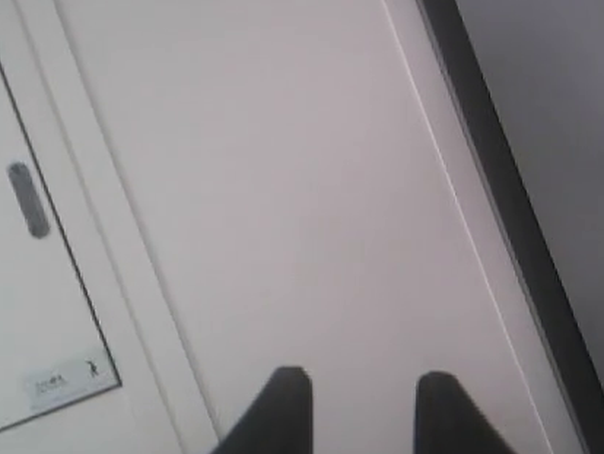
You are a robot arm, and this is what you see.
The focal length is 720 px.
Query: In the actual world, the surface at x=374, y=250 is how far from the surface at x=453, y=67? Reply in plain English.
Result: The actual distance between the surface at x=374, y=250 and the surface at x=453, y=67 is close to 12.3 in.
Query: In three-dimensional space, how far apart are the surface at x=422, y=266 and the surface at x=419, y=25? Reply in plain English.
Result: The surface at x=419, y=25 lies at a distance from the surface at x=422, y=266 of about 14.8 in.
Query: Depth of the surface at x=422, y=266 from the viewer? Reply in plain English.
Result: The distance between the lens and the surface at x=422, y=266 is 41.5 in.
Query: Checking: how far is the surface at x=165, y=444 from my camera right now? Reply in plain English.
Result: Relative to the camera, the surface at x=165, y=444 sits at a depth of 40.2 in.
